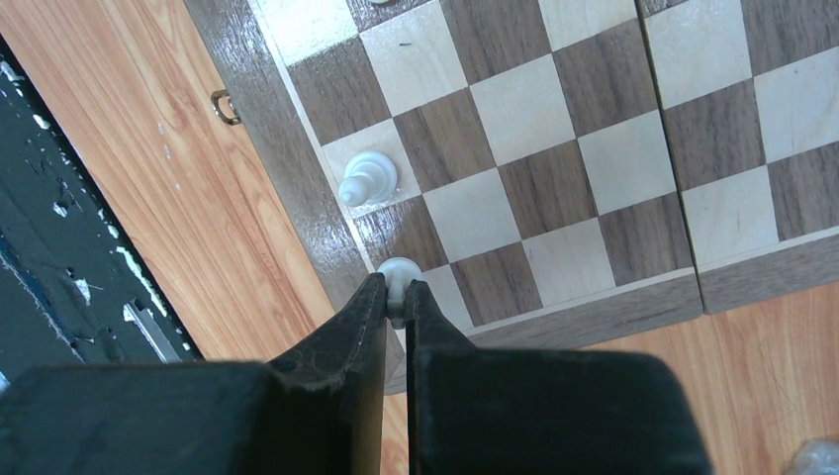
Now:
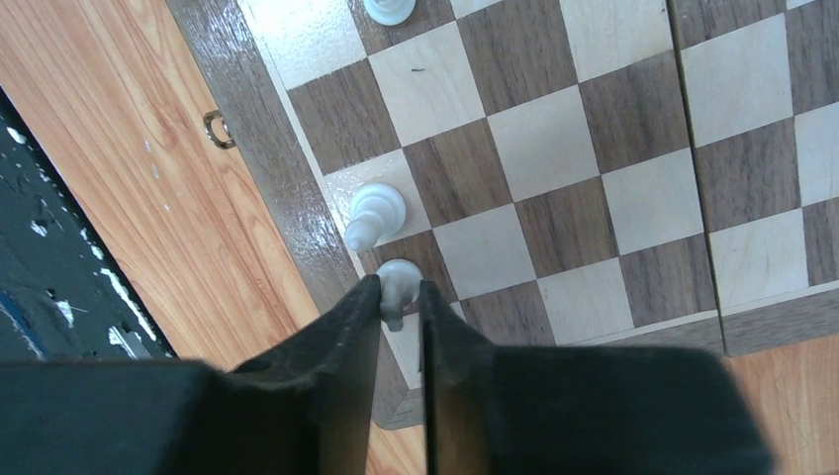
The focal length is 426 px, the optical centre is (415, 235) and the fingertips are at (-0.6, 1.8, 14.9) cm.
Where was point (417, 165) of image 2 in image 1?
[406, 134]
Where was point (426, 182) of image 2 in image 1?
[416, 149]
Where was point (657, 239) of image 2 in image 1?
[633, 199]
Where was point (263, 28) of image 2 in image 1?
[265, 10]
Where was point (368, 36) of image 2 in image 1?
[359, 14]
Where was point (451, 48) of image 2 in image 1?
[434, 23]
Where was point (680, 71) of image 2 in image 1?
[645, 38]
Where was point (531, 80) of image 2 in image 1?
[509, 51]
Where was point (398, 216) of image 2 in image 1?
[389, 181]
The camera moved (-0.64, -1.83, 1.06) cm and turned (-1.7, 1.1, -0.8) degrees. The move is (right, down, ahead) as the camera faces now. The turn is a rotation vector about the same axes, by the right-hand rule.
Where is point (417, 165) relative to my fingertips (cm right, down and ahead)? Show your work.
Match in image 1: (406, 134)
Lens distortion: small
With the camera's turn undone = (406, 134) rotated by (1.7, -1.1, 0.8) degrees = (399, 120)
Parallax in y = 120 - 165 = -45 px
Pixels from centre = 120 - 235 = -115 px
Depth = (focal length * move down - pixels from centre * move ahead) / parallax = (426 * (-1.83) - (-115) * 1.06) / (-45) = (-779.58 - (-121.9)) / (-45) = -657.68 / (-45) = 14.6 cm
Right of the camera = (x - centre x) * depth / focal length = (417 - 415) * 14.6 / 426 = 0.1 cm
Down from the camera = (y - centre y) * depth / focal length = (165 - 235) * 14.6 / 426 = -2.4 cm
Offset = (right, down, depth) - fingertips = (0.1, -2.4, 14.6) - (-0.6, 1.8, 14.9) = (0.7, -4.2, -0.3) cm
Would closing now pinch that exact spot? no
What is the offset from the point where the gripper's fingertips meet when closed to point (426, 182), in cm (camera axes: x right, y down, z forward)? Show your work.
Match in image 1: (416, 149)
Lens distortion: small
With the camera's turn undone = (416, 149) rotated by (1.7, -1.1, 0.8) degrees = (409, 136)
Parallax in y = 136 - 182 = -46 px
Pixels from centre = 136 - 235 = -99 px
Depth = (focal length * move down - pixels from centre * move ahead) / parallax = (426 * (-1.83) - (-99) * 1.06) / (-46) = (-779.58 - (-104.94)) / (-46) = -674.64 / (-46) = 14.7 cm
Right of the camera = (x - centre x) * depth / focal length = (426 - 415) * 14.7 / 426 = 0.4 cm
Down from the camera = (y - centre y) * depth / focal length = (182 - 235) * 14.7 / 426 = -1.8 cm
Offset = (right, down, depth) - fingertips = (0.4, -1.8, 14.7) - (-0.6, 1.8, 14.9) = (1.0, -3.6, -0.2) cm
Would closing now pinch that exact spot? no
